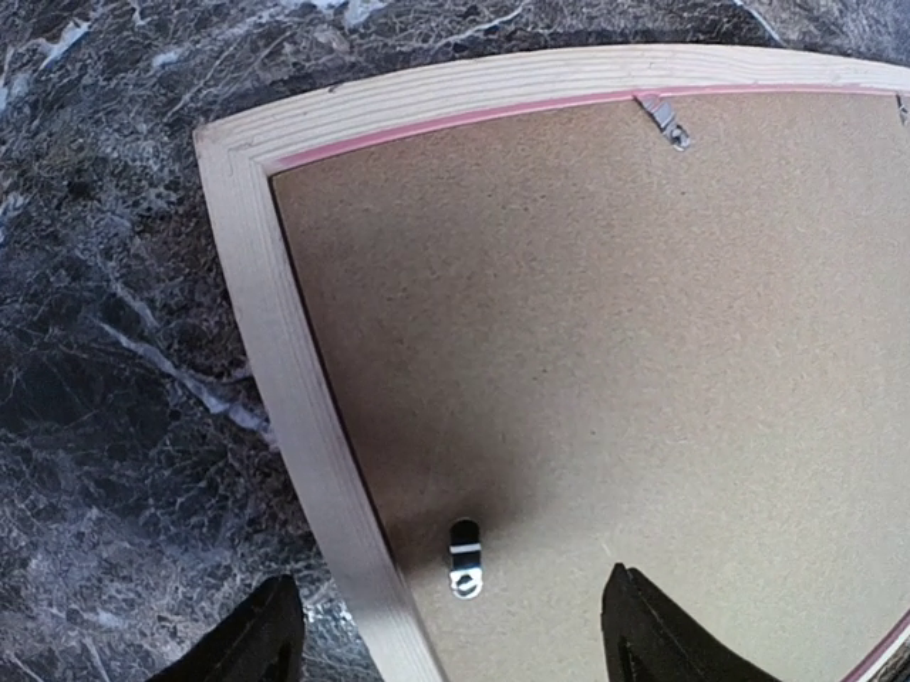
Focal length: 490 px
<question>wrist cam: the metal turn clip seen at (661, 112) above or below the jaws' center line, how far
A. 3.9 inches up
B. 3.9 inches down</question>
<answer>A.</answer>
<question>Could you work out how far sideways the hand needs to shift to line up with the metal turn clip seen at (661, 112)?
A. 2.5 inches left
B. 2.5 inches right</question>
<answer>B.</answer>
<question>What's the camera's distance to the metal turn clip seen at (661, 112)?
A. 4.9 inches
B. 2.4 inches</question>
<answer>A.</answer>
